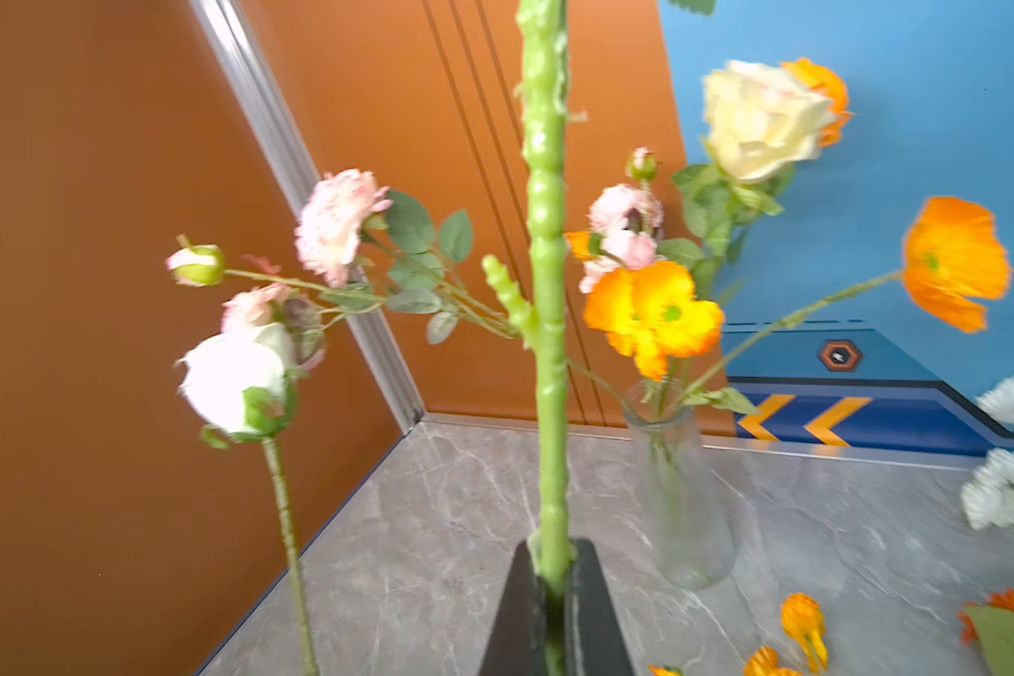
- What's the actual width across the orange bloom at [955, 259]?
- 5.7 cm
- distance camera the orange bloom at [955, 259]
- 24.2 cm
